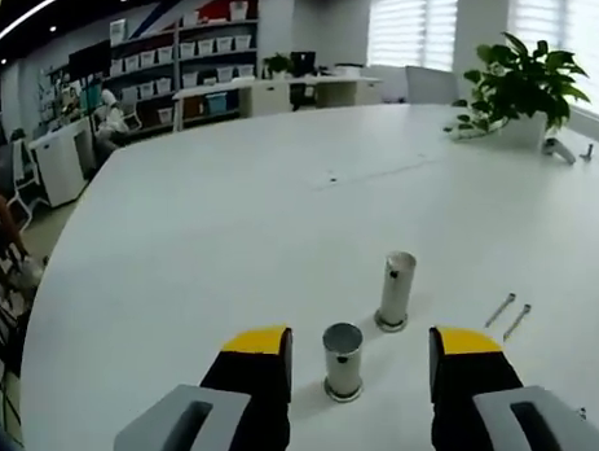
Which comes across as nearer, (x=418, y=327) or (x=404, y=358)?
(x=404, y=358)

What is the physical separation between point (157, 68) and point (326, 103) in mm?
3145

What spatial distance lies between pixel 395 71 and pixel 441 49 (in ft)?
2.737

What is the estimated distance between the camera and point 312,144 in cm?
59.1

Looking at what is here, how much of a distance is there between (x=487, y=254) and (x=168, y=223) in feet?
1.303

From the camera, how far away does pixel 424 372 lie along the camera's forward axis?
0.516ft

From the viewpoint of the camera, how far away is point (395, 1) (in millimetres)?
2686

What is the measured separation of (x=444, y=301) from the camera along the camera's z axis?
209mm

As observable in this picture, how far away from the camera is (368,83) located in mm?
2824

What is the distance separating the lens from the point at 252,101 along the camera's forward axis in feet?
8.284

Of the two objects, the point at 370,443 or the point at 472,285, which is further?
the point at 472,285

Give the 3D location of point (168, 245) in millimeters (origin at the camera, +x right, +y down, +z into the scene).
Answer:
(-160, 25, 305)

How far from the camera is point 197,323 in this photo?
0.697ft

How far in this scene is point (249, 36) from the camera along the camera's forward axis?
3990 millimetres

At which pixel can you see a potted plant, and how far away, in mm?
(520,87), 508 mm

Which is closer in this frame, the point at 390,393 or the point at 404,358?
the point at 390,393

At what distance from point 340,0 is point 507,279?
17.803ft

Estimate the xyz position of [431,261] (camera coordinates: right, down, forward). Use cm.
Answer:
(13.2, 3.8, 25.4)
